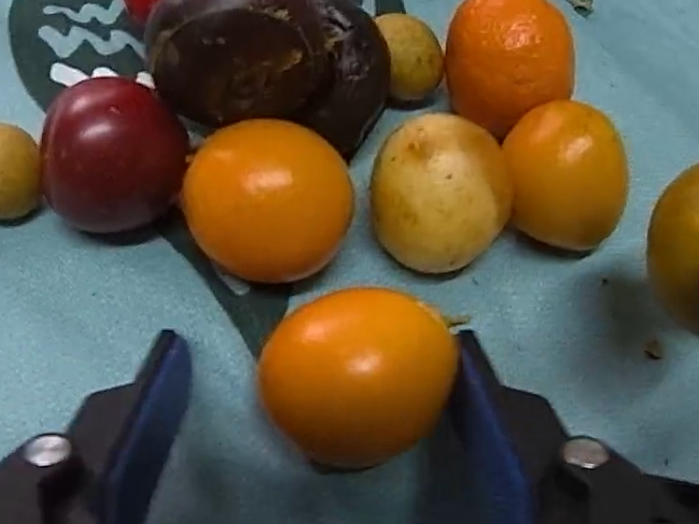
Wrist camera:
[request] Is the red plum's pixel x-coordinate greater than half the image width?
A: no B: yes
[reply] A
[request] A tool is carried from the smooth orange fruit at pixel (357,377) straight over to the red plum. Does it head left or right in the picture?
A: right B: left
[reply] B
